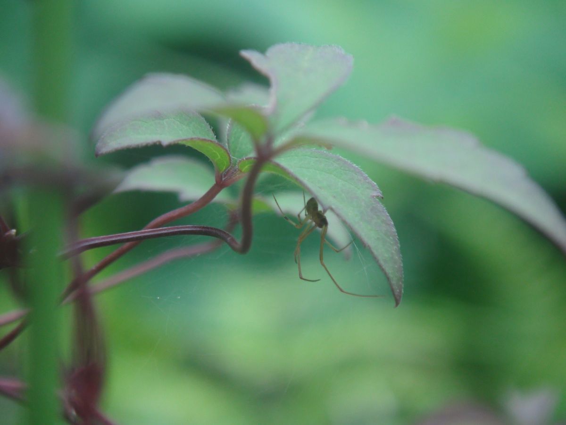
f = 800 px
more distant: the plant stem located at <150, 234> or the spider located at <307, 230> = spider
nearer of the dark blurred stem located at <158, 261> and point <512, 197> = point <512, 197>
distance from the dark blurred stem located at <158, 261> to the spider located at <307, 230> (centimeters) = 2.5
